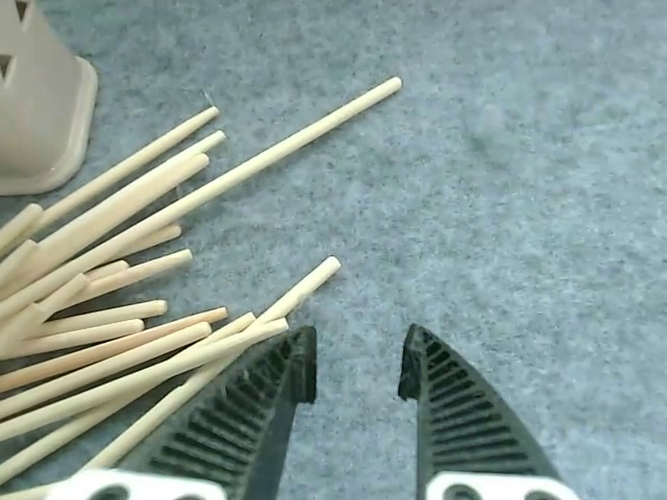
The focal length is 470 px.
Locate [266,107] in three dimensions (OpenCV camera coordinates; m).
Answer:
(-0.035, -0.062, 0.204)

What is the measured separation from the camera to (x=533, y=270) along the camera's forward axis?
0.169 m

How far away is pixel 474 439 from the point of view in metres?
0.087

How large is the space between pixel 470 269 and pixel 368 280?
0.037 m

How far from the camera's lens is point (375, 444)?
0.491 ft

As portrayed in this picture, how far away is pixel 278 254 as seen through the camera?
0.176 metres

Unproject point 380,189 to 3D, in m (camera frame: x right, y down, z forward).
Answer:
(0.014, -0.024, 0.186)

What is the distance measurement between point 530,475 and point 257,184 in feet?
0.470

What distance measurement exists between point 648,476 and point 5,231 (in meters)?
0.227

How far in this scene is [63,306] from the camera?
0.535 ft

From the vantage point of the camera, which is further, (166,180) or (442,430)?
(166,180)

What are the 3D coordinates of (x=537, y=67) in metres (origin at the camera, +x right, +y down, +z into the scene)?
(0.084, -0.081, 0.207)

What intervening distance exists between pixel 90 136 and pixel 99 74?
35 millimetres

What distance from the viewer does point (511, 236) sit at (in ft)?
0.573

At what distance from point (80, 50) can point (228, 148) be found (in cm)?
9.6

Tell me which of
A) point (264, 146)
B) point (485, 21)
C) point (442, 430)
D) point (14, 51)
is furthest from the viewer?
point (485, 21)

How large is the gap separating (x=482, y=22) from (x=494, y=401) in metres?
0.187

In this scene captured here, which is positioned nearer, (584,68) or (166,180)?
(166,180)

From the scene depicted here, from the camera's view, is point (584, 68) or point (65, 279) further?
point (584, 68)

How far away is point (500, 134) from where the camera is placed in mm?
194

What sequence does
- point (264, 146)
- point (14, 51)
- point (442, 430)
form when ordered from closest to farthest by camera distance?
point (442, 430) → point (14, 51) → point (264, 146)

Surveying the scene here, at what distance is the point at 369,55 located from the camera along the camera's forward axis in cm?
21.4

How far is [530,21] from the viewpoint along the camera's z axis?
0.218 metres
